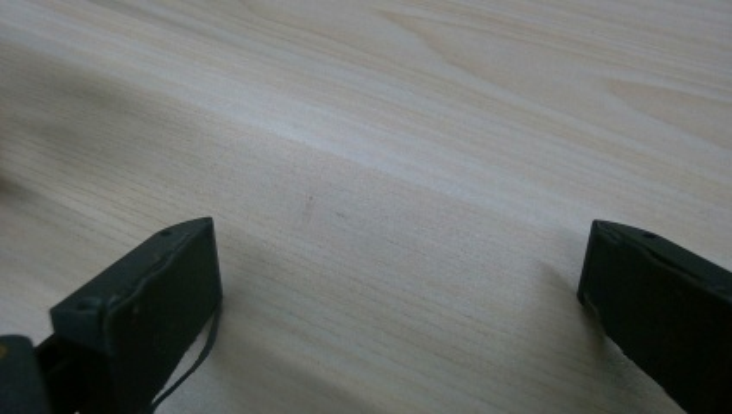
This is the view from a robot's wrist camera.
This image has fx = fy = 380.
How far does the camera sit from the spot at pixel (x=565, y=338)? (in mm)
The estimated depth of the spot at pixel (x=565, y=338) from the camera is 94 mm.
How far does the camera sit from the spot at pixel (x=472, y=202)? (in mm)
The estimated depth of the spot at pixel (x=472, y=202) from the camera is 111 mm.
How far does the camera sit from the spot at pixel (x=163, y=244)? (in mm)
The estimated depth of the spot at pixel (x=163, y=244) from the camera is 70 mm.
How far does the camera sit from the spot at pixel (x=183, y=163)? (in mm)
The estimated depth of the spot at pixel (x=183, y=163) from the camera is 117 mm.
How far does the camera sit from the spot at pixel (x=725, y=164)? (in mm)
The estimated depth of the spot at pixel (x=725, y=164) from the camera is 117 mm.
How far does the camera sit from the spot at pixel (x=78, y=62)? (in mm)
The estimated depth of the spot at pixel (x=78, y=62) from the camera is 136 mm.
